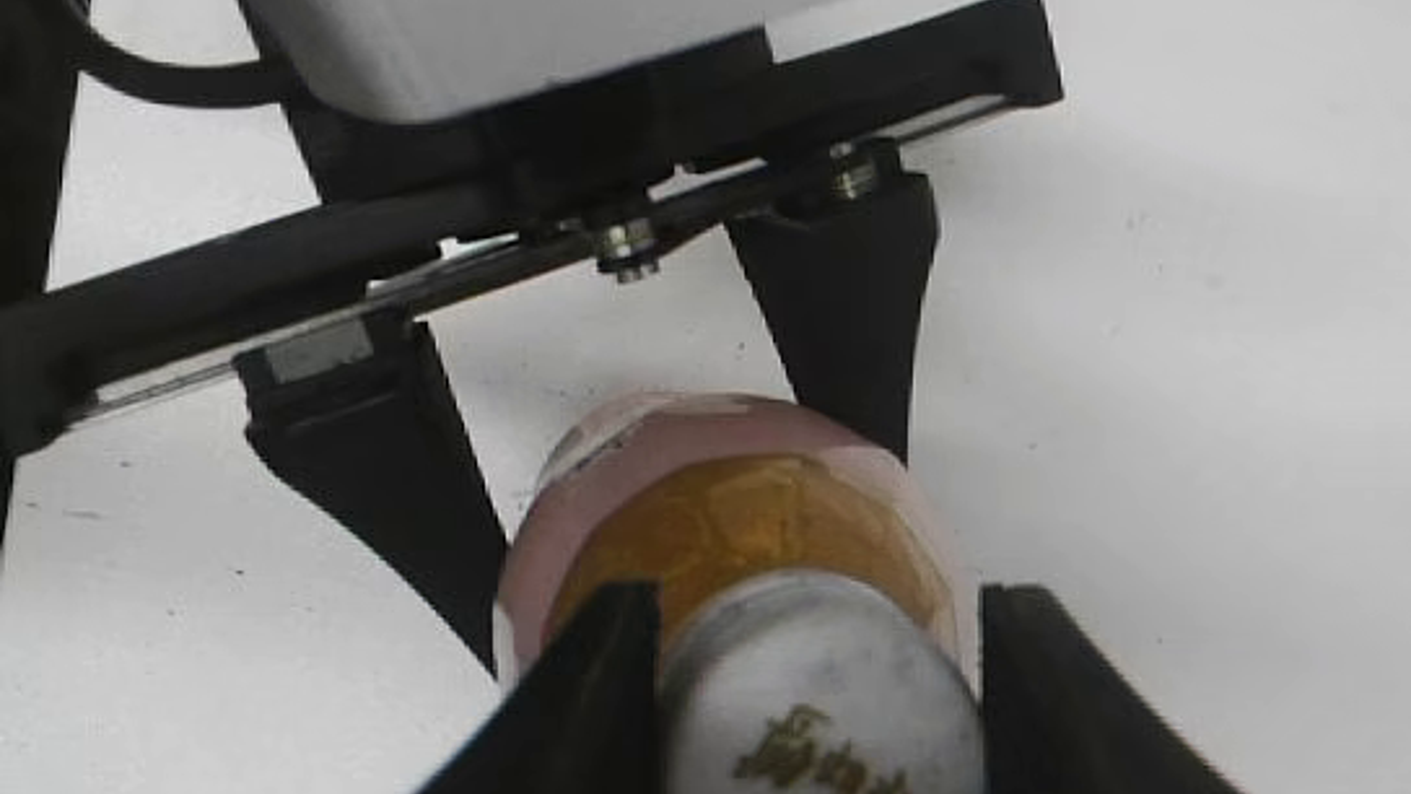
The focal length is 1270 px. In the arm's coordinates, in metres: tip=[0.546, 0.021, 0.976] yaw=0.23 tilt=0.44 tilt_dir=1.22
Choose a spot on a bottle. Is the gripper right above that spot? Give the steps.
Bottle: at (820, 720)
Spot straight below the gripper: (824, 686)
Gap right in the image ≈ -0.004 m
Gap up in the image ≈ 0.001 m
Image right, in the arm's axes = (cos(yaw), sin(yaw)) = (cos(0.23), sin(0.23)) = (0.974, 0.228)
Image up, in the arm's axes = (-sin(yaw), cos(yaw)) = (-0.228, 0.974)
Move = gap right × image right + gap up × image up = -0.004 × (0.974, 0.228) + 0.001 × (-0.228, 0.974) = (-0.004, 0.000) m
Target = tip + move = (0.546, 0.021) + (-0.004, 0.000) = (0.542, 0.021) m
Distance to move = √((-0.004)² + 0.000²) = 0.004 m
Lined up (within 0.02 m)? 0.004 < 0.02, so yes
